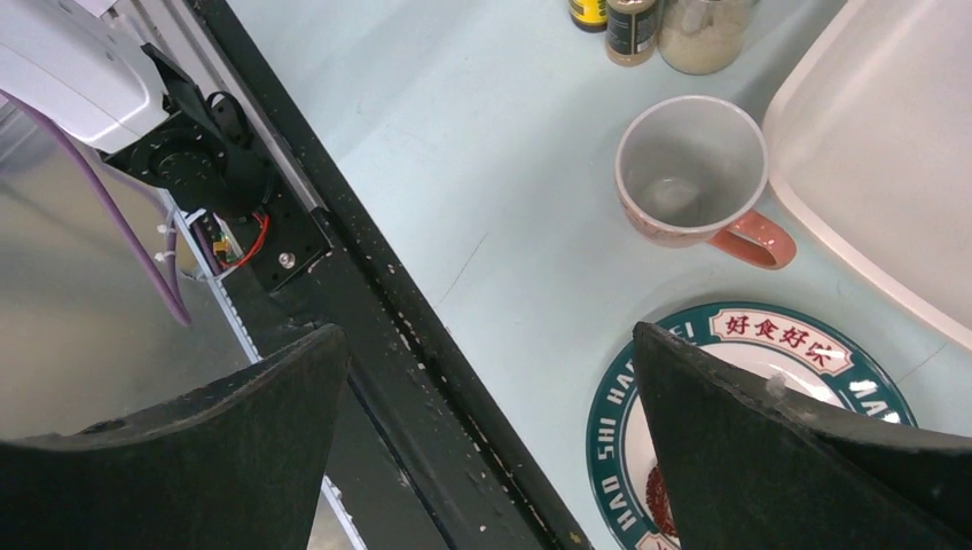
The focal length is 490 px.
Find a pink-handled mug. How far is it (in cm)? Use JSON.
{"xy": [694, 159], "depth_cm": 33.0}
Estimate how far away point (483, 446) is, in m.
0.38
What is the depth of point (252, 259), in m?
0.44
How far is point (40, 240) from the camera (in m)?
0.53
